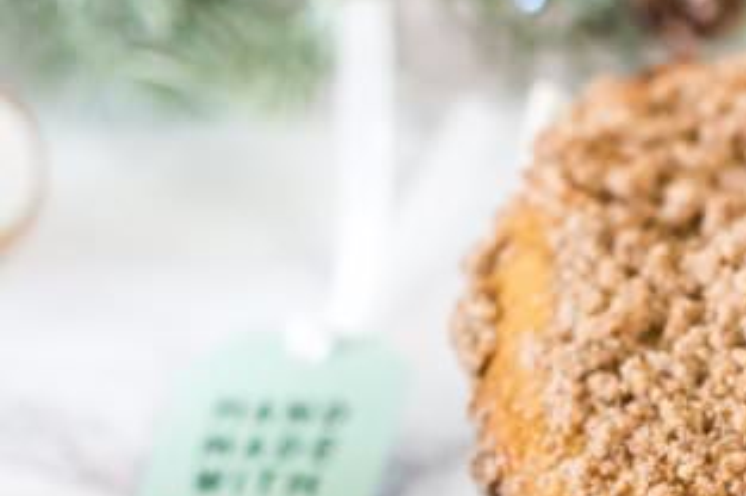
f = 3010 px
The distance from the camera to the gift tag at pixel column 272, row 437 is 58.6 cm.
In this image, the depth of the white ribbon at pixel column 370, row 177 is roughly 64.2 cm.
